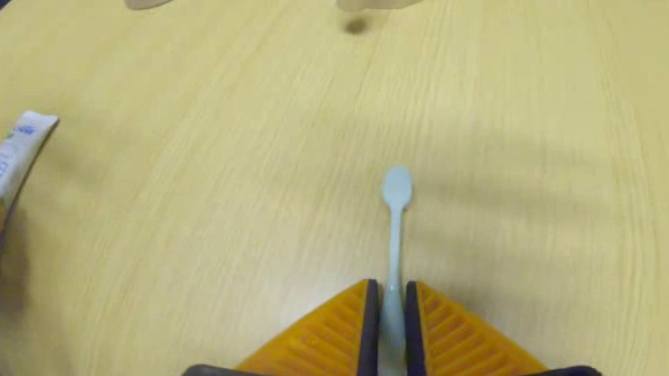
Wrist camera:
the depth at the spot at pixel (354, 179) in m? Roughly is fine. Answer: 0.20 metres
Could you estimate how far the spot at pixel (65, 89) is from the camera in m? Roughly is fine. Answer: 0.27 metres
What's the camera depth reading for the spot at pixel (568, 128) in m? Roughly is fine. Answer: 0.20 metres
